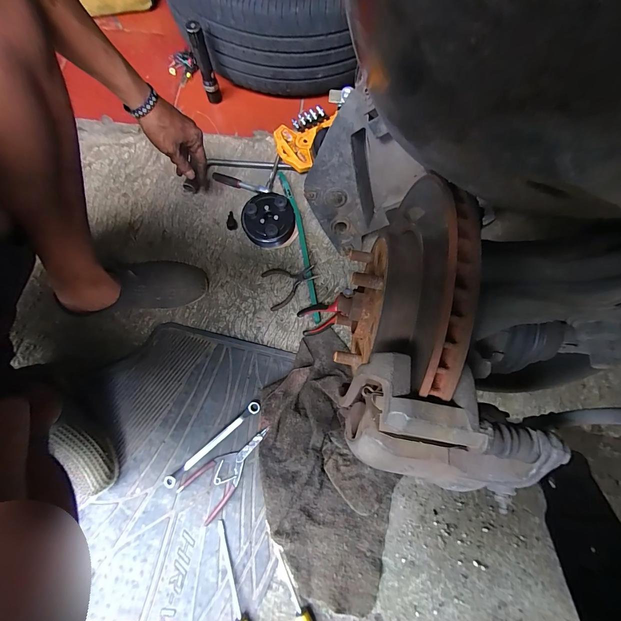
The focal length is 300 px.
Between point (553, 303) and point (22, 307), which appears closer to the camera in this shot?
point (553, 303)

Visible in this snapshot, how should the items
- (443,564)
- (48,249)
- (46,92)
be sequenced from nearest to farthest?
(46,92), (48,249), (443,564)

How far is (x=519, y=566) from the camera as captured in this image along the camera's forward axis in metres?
0.535

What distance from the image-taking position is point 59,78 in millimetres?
341

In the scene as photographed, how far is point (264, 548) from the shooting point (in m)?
0.543

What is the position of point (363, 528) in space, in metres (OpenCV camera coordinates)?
(0.097, 0.397, 0.547)

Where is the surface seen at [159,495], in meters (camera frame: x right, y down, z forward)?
(-0.280, 0.343, 0.556)

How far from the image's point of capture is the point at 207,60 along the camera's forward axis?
669 millimetres

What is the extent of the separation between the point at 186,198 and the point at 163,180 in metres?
0.071

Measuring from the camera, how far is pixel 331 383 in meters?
0.579

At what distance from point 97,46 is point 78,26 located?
2.3cm

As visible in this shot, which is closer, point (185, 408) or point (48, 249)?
point (48, 249)

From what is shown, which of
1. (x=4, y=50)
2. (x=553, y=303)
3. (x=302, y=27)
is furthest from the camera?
(x=302, y=27)

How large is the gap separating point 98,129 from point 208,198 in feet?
1.082

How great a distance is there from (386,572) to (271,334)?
476mm

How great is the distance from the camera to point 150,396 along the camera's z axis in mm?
599

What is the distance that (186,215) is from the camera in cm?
68.1

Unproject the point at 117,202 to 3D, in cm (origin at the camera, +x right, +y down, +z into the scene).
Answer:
(-43.7, -24.6, 68.0)

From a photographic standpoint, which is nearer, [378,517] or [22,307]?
[378,517]

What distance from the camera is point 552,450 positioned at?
179 millimetres

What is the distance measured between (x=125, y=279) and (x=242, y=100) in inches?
22.10

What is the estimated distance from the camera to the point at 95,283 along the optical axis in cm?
51.7

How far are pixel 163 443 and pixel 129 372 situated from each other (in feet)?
0.509
